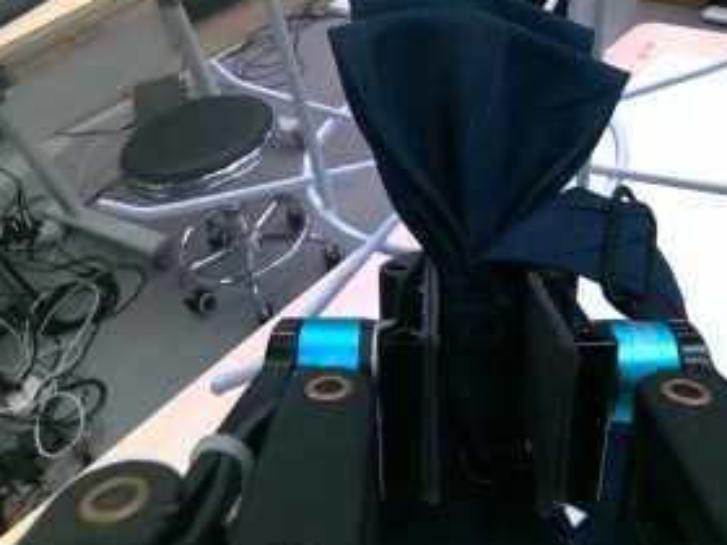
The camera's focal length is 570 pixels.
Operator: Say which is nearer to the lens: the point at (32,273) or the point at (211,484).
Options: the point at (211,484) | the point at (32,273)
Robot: the point at (211,484)
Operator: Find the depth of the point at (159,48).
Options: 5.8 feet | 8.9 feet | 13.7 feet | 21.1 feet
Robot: 5.8 feet
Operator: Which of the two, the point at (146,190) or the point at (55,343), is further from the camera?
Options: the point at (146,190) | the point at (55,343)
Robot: the point at (55,343)
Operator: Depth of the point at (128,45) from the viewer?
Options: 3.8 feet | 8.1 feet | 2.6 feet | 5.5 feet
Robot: 5.5 feet
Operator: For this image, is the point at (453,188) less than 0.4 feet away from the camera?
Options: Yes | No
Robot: Yes
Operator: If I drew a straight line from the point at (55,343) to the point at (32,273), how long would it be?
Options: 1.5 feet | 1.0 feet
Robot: 1.0 feet
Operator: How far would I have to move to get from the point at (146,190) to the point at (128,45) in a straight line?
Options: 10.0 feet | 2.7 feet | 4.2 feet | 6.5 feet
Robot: 2.7 feet
